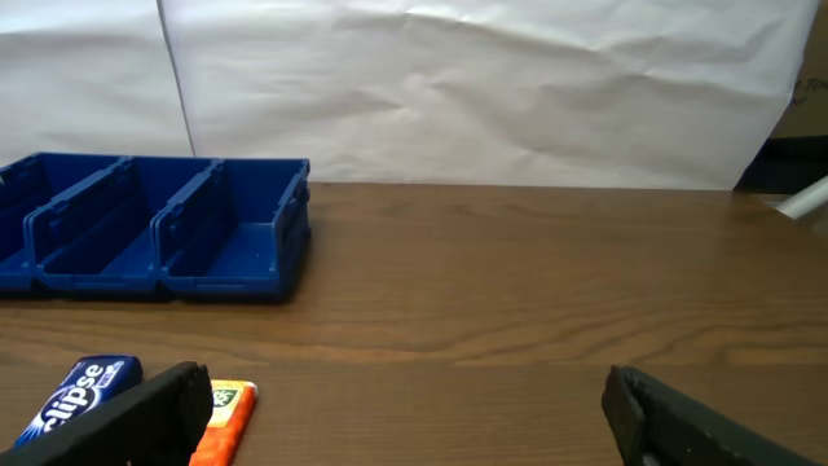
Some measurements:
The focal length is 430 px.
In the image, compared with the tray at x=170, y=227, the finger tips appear lower.
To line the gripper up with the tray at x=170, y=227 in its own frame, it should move 20.5 cm left and 8.5 cm down.
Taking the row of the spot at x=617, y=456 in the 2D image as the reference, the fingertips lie above it.
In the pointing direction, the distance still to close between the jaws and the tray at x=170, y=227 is 23.5 cm.
